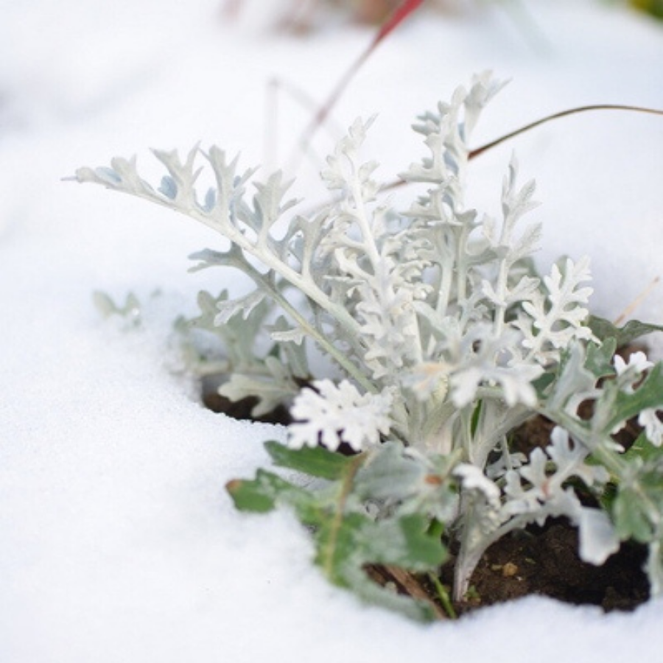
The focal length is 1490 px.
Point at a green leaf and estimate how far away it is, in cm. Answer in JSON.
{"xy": [380, 549], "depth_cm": 61.4}
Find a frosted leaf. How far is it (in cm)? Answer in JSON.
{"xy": [339, 416], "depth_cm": 64.5}
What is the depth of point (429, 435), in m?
0.703
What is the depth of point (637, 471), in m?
0.636
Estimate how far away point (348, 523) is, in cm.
63.1
